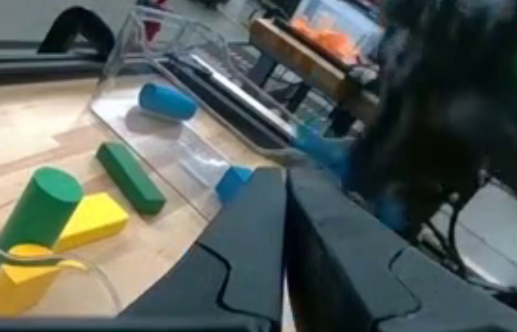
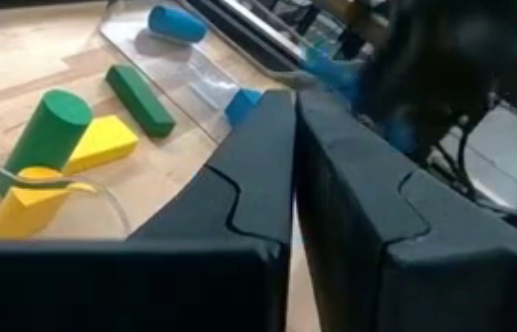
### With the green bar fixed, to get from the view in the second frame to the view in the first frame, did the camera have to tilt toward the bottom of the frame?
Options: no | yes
no

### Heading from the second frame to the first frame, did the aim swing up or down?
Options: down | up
up

